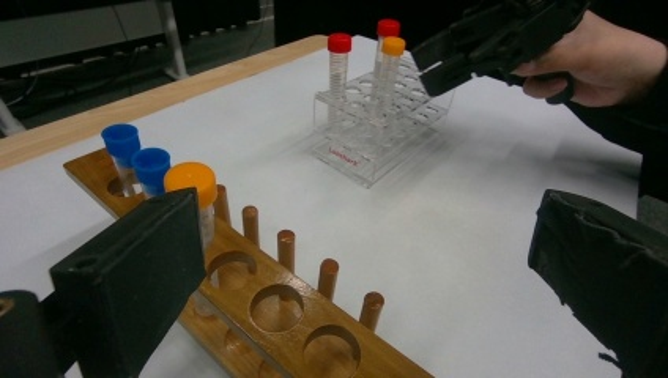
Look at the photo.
For the surface at (284, 180) and the surface at (192, 65), which is farther from the camera? Answer in a sentence. Answer: The surface at (192, 65) sits farther back.
Which is further into the scene, the surface at (285, 222) or the surface at (567, 159)? Answer in a sentence. Answer: The farther one is the surface at (567, 159).
Which is farther from the spot the photo was taken from, the surface at (481, 140) or the surface at (35, 87)? Answer in a sentence. Answer: The surface at (35, 87) is the farther one.
Looking at this photo, what's the depth of the surface at (204, 174) (mm)? Roughly is fine. Tell me briefly. Answer: Roughly 148 mm.
